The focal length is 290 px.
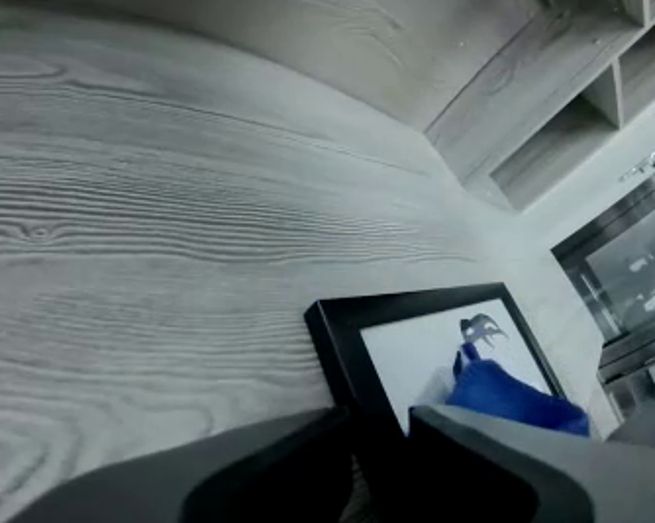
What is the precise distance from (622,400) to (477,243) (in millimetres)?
2613

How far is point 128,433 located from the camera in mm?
72

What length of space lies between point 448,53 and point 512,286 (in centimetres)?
32.3

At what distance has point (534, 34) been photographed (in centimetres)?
29.4

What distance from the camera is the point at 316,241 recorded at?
162 mm

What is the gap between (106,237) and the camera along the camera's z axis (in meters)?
0.10

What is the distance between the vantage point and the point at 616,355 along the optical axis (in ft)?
5.17

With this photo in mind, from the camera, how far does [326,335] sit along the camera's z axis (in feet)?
0.38

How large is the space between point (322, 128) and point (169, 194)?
166mm

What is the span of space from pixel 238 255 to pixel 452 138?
408 millimetres

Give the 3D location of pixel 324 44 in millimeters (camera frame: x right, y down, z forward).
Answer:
(-11, -243, 292)

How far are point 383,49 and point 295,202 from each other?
0.28 meters

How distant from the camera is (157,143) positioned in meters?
0.14

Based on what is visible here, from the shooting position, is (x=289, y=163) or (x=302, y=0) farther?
(x=302, y=0)

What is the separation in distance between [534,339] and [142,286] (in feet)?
0.92

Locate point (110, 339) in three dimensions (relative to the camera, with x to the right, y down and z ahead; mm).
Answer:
(-69, 24, 85)

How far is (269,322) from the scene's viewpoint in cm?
11.9

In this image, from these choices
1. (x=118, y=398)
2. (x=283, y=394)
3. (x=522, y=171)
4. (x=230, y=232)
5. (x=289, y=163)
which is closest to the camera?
(x=118, y=398)

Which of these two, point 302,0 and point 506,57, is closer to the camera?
point 302,0

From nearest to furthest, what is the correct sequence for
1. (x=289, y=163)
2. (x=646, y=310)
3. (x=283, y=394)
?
(x=283, y=394) → (x=289, y=163) → (x=646, y=310)

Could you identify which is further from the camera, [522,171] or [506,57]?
[522,171]

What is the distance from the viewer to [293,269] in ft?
0.47

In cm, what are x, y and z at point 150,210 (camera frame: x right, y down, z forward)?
(-7.5, -2.1, 11.9)
